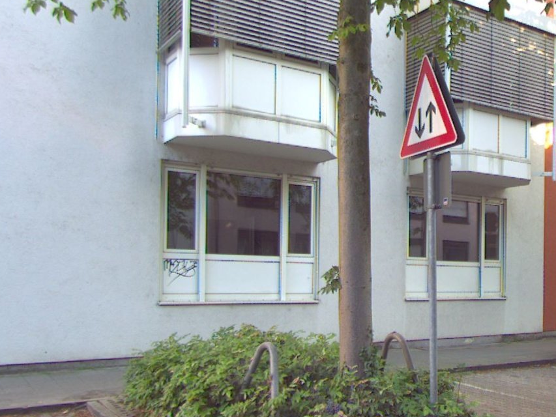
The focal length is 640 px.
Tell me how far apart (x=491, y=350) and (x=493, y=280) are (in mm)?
2793

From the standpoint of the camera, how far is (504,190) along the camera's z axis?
13.6 m

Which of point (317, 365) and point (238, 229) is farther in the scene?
point (238, 229)

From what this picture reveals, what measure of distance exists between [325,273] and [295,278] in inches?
248

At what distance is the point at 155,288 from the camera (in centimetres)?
1025

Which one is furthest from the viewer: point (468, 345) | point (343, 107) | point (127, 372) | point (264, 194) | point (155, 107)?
point (264, 194)

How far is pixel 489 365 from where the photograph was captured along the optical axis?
9937 millimetres

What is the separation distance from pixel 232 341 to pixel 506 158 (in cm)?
793

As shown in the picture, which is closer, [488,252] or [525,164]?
[525,164]

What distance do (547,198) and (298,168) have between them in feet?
22.4

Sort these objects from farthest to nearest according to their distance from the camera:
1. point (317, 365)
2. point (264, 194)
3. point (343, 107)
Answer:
point (264, 194) → point (317, 365) → point (343, 107)

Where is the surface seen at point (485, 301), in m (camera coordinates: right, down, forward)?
(4.41, 1.90, 13.17)

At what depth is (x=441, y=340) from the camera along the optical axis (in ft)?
41.3

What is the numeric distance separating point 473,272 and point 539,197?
8.66 feet

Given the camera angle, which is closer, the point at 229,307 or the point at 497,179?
the point at 229,307

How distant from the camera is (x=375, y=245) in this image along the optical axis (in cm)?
1200

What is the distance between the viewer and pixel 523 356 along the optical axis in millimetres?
10439

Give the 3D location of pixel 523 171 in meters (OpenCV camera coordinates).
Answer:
(4.82, -0.76, 12.25)

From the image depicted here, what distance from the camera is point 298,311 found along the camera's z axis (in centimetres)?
1122

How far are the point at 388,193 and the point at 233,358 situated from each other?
22.8 ft

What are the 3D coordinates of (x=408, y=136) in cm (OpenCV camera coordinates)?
(106, -57, 520)

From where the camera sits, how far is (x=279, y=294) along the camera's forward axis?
11.2 meters

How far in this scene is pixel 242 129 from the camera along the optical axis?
970cm
